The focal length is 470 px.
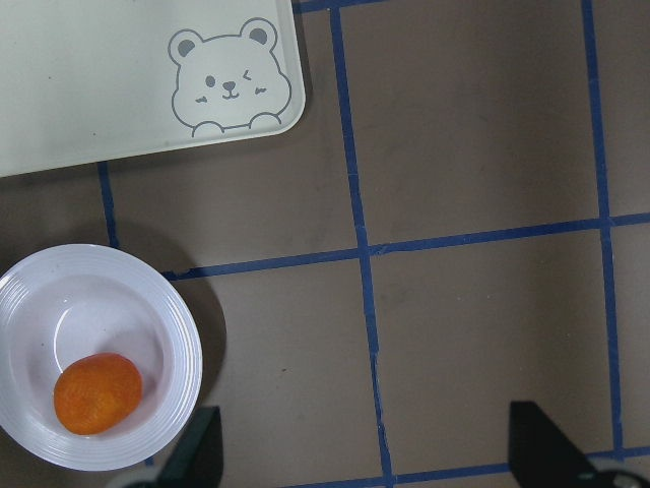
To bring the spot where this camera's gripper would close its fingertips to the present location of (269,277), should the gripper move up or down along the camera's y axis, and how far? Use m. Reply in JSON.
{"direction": "up", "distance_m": 0.025}

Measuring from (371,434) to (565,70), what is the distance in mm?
407

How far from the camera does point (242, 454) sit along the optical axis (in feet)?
1.624

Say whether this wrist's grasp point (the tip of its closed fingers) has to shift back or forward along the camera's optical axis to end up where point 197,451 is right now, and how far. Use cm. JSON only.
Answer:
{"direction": "back", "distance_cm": 3.9}

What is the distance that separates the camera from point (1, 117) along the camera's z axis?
1.508 feet

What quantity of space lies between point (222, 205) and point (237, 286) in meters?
0.082

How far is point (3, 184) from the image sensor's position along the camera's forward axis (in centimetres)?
46.9

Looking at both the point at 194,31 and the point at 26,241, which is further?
the point at 26,241

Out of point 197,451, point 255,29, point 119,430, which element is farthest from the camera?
point 119,430

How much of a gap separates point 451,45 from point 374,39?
73 millimetres

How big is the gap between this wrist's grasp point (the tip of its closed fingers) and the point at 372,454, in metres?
0.371

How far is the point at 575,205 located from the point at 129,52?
0.455m

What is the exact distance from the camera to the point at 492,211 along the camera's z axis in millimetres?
463

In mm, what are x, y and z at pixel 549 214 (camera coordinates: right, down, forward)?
(218, -29, 462)

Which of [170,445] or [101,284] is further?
[170,445]

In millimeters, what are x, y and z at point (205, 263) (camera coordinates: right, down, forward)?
(-122, 20, 474)

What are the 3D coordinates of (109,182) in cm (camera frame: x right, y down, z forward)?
(-21.6, -6.1, 46.7)

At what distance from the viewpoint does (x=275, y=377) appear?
0.485 metres

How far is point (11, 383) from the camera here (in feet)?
1.531

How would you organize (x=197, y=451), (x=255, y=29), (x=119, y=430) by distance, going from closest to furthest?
(x=197, y=451)
(x=255, y=29)
(x=119, y=430)

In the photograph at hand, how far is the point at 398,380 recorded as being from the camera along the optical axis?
1.584 ft

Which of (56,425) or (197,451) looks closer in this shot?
(197,451)

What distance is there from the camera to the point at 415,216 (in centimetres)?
46.5

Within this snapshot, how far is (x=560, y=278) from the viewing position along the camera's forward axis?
1.538 ft

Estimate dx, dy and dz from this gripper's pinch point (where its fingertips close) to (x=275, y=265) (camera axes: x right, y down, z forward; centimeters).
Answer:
(-6.3, -3.6, 31.3)

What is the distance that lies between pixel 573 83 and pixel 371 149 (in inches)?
7.93

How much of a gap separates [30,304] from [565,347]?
0.531 m
